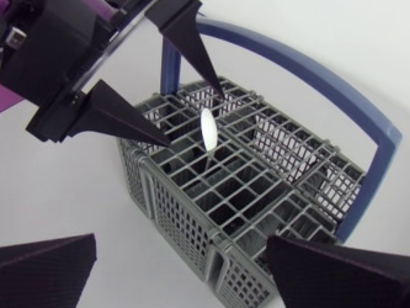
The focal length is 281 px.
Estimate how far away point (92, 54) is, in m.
0.151
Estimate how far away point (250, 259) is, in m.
0.171
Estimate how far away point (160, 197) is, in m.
0.244
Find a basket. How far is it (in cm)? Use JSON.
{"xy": [233, 196], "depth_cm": 20.4}
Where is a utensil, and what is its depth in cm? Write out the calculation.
Location: (207, 128)
Edge pixels: (205, 107), (213, 153)
Apparent size = √((213 − 205)² + (153 − 107)²) = 47 px
Physical size ≈ 3.8 cm
Depth = focal length × physical size ÷ apparent size = 281 × 3.8 ÷ 47 = 22.7 cm
